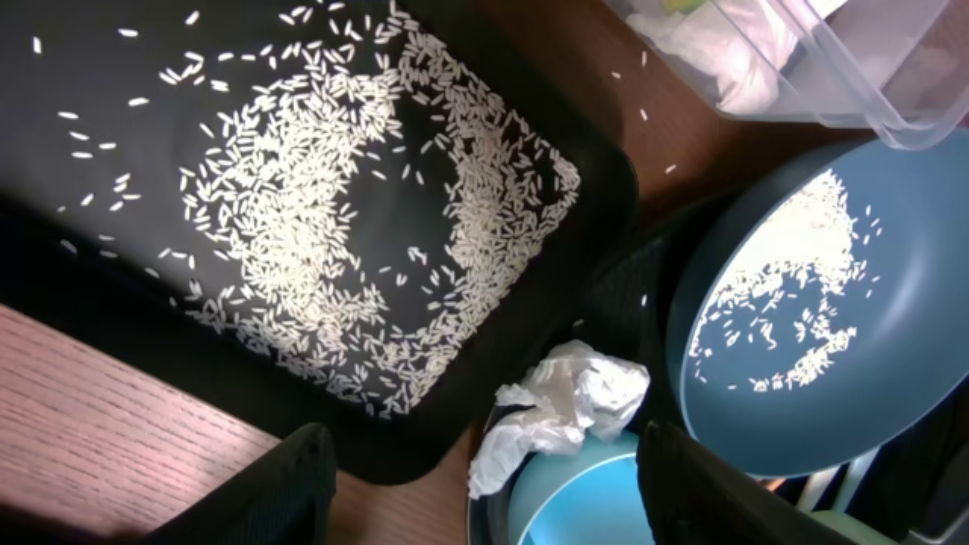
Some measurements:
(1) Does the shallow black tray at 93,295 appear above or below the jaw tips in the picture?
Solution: Above.
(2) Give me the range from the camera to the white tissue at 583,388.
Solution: 0.245 m.
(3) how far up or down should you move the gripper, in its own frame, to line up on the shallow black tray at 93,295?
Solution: 0.023 m down.
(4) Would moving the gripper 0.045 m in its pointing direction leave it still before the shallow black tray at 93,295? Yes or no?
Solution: Yes.
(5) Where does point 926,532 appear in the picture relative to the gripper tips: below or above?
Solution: Below.
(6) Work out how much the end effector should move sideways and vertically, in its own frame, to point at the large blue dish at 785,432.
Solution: 0.186 m right; 0.150 m down.
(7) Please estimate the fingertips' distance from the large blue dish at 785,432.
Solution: 0.287 m.
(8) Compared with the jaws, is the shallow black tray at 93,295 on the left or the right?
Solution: Left.
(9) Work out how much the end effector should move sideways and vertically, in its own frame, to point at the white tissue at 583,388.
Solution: 0.048 m right; 0.087 m down.
